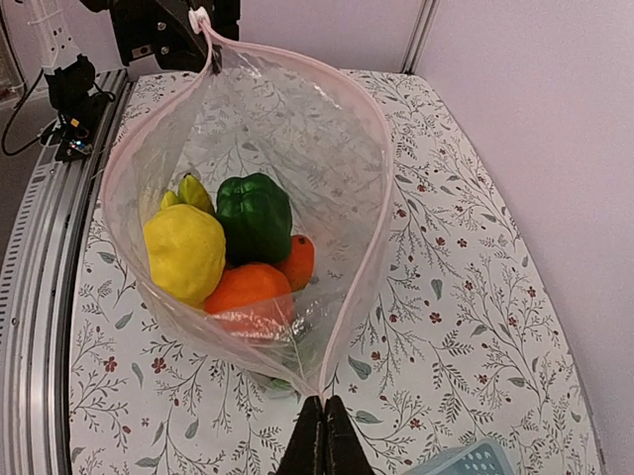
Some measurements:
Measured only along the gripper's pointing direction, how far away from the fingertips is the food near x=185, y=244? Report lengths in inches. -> Something like 4.9 inches.
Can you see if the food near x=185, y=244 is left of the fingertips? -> Yep.
